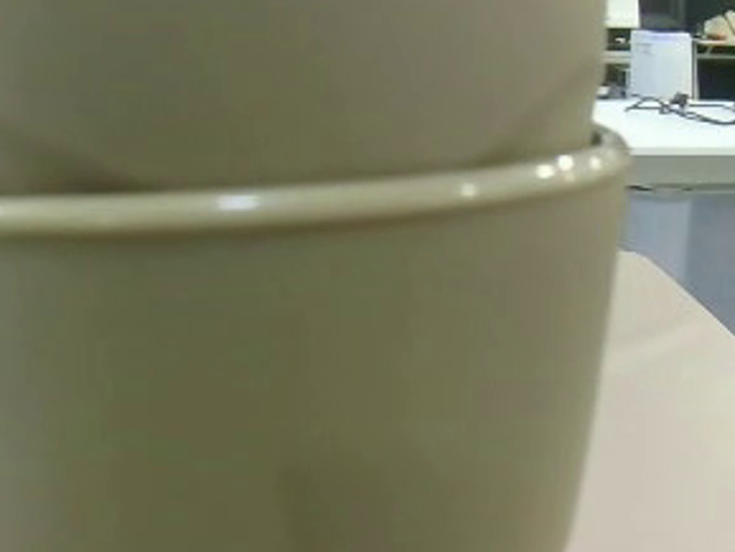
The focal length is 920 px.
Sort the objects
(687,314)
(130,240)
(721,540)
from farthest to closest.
(687,314) → (721,540) → (130,240)

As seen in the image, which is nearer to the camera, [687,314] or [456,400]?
[456,400]

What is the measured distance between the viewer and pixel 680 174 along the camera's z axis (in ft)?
5.619

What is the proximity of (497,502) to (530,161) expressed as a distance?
2.8 centimetres

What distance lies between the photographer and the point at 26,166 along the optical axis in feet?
0.193

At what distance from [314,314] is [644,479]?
57.5 cm

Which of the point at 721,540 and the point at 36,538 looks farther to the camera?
the point at 721,540

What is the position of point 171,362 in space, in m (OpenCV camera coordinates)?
(-0.013, 0.006, 0.061)

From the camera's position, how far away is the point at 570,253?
70 millimetres

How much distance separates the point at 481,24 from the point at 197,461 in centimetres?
3.7

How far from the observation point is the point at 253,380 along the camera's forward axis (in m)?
0.062

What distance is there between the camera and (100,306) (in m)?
0.059

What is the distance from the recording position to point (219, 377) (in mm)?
61

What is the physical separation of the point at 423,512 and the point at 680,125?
6.638 feet

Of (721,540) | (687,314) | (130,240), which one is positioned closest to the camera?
(130,240)

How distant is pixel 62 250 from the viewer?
58 millimetres

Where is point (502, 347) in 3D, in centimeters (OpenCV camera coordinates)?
(1.0, 0.5, 6.9)

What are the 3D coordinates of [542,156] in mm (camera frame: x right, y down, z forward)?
(13, -9, 68)

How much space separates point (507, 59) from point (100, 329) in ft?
0.113

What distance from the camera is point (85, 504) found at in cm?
6.5

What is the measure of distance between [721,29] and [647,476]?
6.043 meters

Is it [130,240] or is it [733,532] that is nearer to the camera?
[130,240]

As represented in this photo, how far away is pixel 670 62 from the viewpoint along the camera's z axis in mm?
4186
